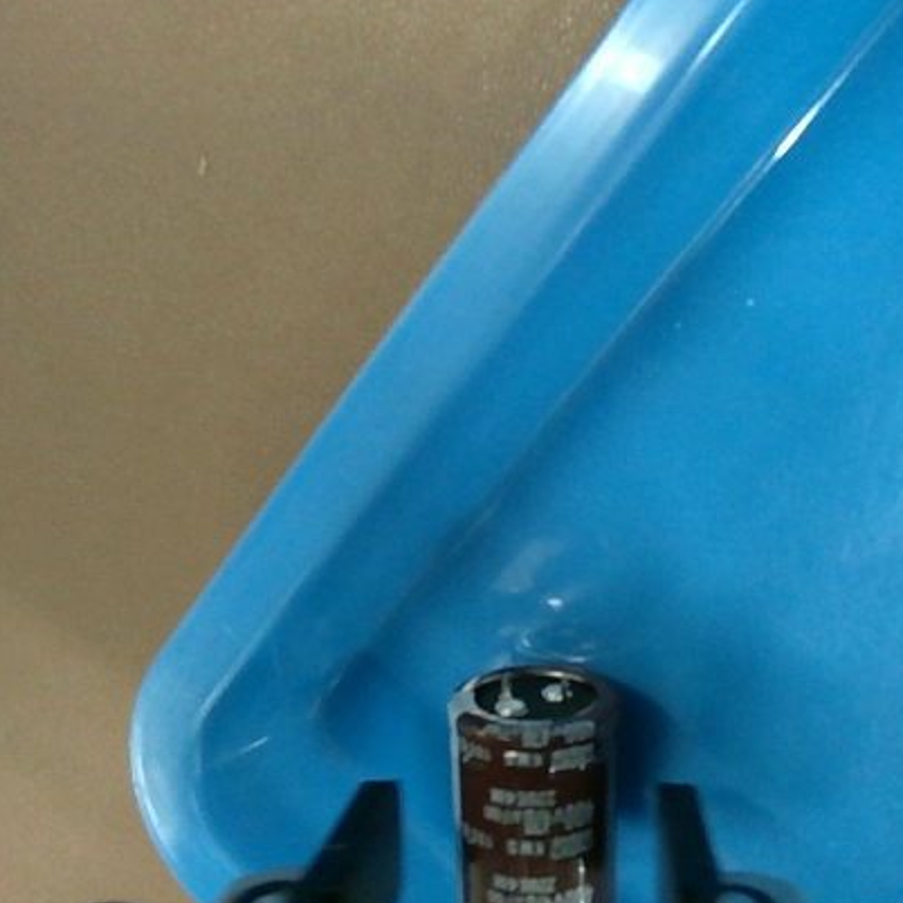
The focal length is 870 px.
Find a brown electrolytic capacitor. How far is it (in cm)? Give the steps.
Location: (535, 845)
Edge pixels: (457, 817), (609, 817)
Size in the image = 609 − 457 = 152 px
Physical size ≈ 2.6 cm
Distance from the camera = focal length × physical size / size in the image = 870 × 2.6 / 152 = 14.9 cm
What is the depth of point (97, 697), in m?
0.198
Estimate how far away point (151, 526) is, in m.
0.184
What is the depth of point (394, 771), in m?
0.176
